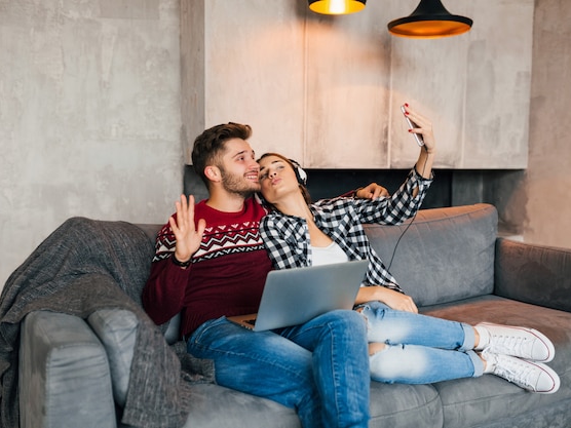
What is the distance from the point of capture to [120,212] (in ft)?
11.7

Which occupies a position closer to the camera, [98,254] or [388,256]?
[98,254]

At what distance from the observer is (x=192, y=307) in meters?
2.04

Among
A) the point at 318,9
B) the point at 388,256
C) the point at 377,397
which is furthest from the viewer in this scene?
the point at 318,9

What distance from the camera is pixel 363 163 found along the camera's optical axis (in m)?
3.73

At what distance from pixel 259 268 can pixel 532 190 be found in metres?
2.76

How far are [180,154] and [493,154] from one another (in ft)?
6.86

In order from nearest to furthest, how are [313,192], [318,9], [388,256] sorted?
[388,256]
[318,9]
[313,192]

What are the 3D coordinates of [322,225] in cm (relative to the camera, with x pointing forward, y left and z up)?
(242, -15, -4)

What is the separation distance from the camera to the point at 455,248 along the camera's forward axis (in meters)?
2.77

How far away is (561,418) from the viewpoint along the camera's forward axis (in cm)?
220

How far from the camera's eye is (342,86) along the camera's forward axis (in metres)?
3.60

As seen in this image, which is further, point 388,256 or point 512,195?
point 512,195

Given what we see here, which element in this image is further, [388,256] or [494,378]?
[388,256]

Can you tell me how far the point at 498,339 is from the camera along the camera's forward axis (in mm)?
2069

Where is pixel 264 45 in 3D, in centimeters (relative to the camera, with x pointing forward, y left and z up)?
(338, 12, 93)

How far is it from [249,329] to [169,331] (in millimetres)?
375

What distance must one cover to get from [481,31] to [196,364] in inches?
123

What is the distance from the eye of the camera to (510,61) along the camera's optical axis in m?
4.10

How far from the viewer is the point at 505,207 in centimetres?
446

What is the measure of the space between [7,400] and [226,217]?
2.96ft

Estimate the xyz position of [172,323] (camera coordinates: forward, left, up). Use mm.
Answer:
(2120, 393, -381)

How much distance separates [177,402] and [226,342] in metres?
0.33
